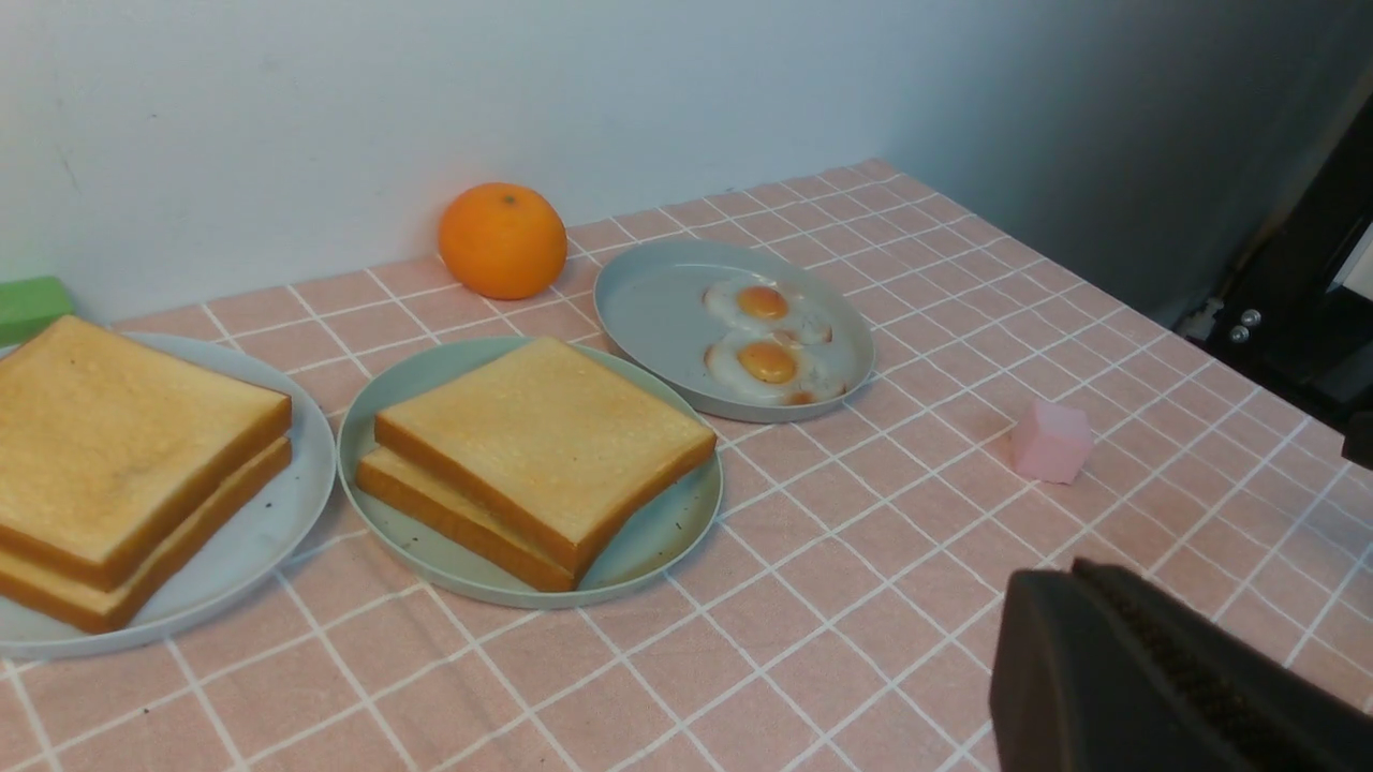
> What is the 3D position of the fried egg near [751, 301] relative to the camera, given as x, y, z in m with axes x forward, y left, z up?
(0.738, -0.044, 0.074)
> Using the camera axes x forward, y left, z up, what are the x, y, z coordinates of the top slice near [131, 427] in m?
(0.422, 0.244, -0.013)
